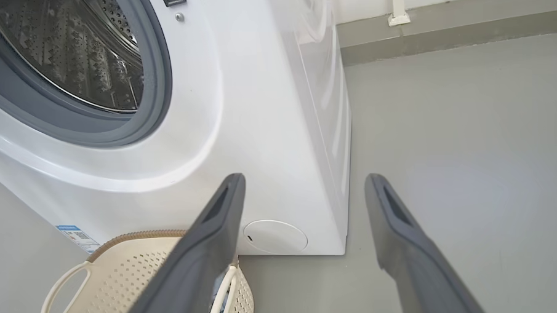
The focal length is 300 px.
[INFO] pixel column 44, row 201 observed depth: 55.1 cm
[INFO] viewer distance to pixel column 171, row 219: 50.0 cm
[INFO] depth reading for pixel column 391, row 41: 87.4 cm
[INFO] estimated depth of pixel column 549, row 47: 70.4 cm
[INFO] distance to pixel column 395, row 18 minus distance to pixel column 433, row 101: 22.0 cm
[INFO] depth reading for pixel column 486, row 45: 79.5 cm
